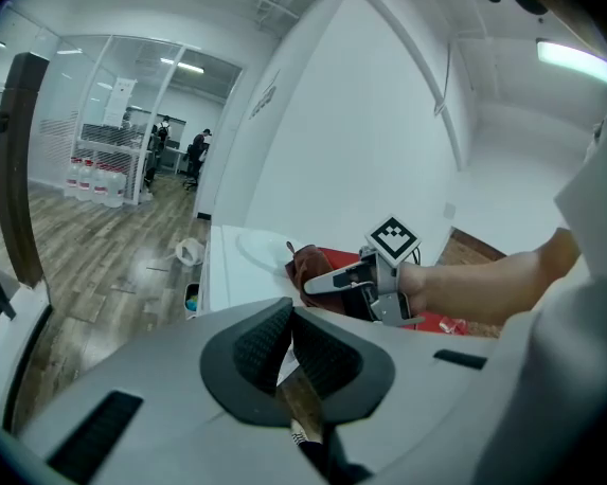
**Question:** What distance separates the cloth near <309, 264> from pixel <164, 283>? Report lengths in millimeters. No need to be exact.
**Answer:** 1295

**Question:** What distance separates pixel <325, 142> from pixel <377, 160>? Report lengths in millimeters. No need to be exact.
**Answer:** 360

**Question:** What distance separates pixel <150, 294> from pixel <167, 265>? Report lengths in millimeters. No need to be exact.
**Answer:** 363

